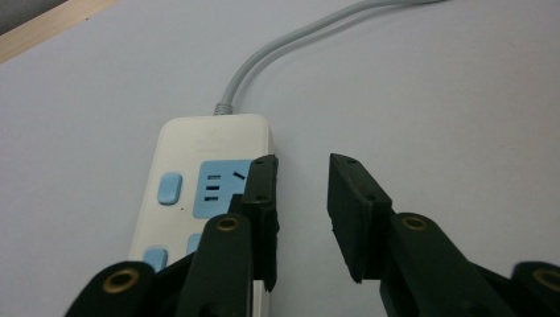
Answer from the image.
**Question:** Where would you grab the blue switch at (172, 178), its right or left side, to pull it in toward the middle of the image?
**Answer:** right

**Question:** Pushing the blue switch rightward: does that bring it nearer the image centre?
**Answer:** yes

